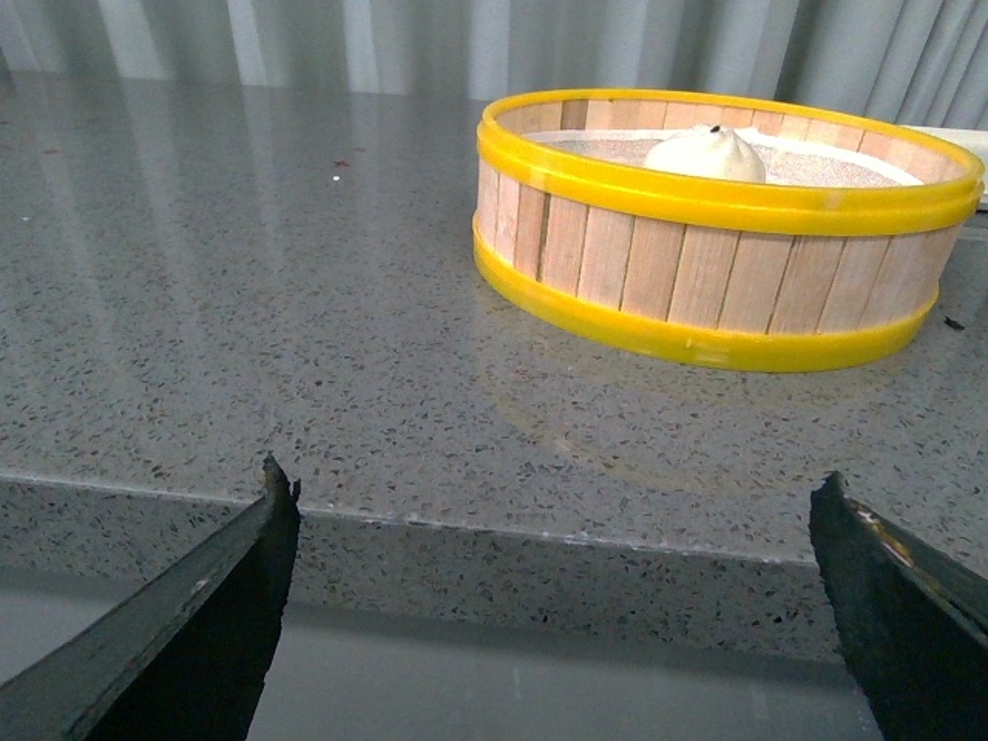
1. What lateral and vertical jog brings the TCP onto the line toward the white pleated bun (mm)? Just the number. Positive means right and down.
(+86, -21)
2. Along the gripper's forward direction, how far do the fingertips have left to the white pleated bun (mm)? Just the number.
207
